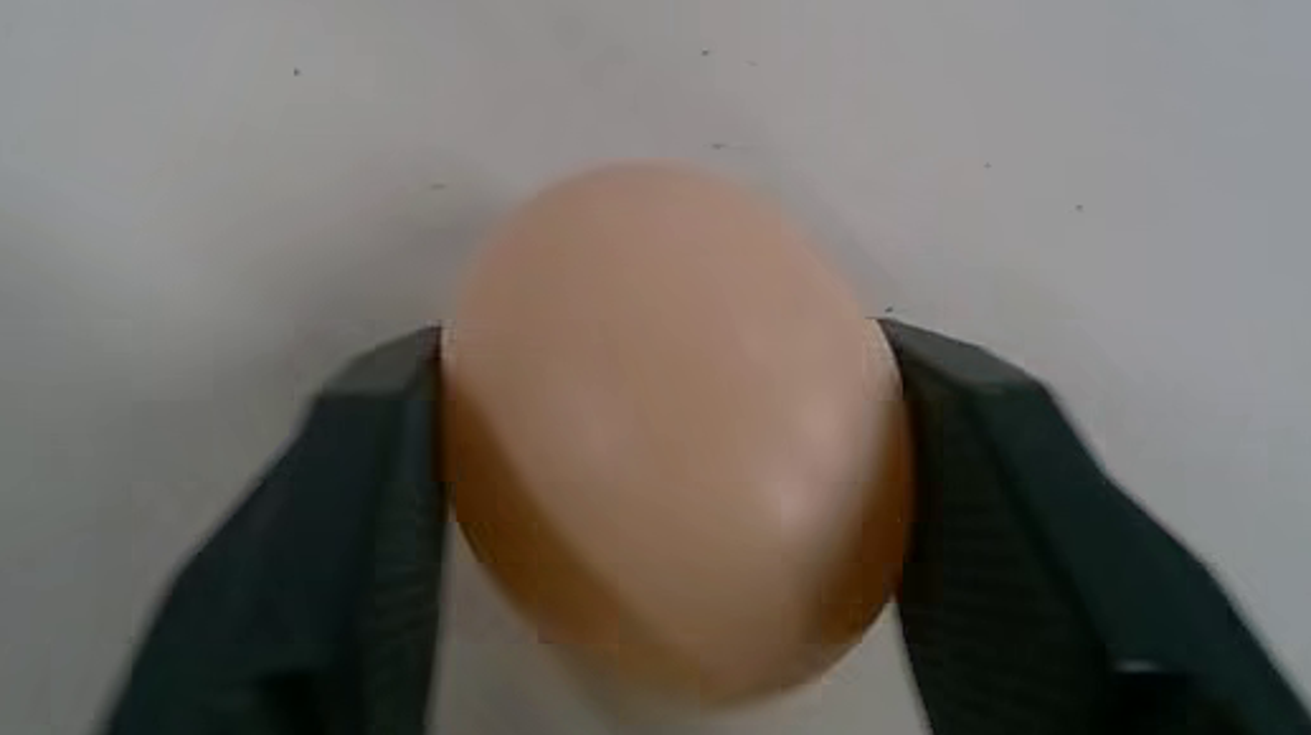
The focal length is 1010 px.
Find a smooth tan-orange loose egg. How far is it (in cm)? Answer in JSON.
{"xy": [675, 429], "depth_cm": 7.6}
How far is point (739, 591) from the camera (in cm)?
7.5
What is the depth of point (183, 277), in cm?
12.3
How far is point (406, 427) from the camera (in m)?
0.075
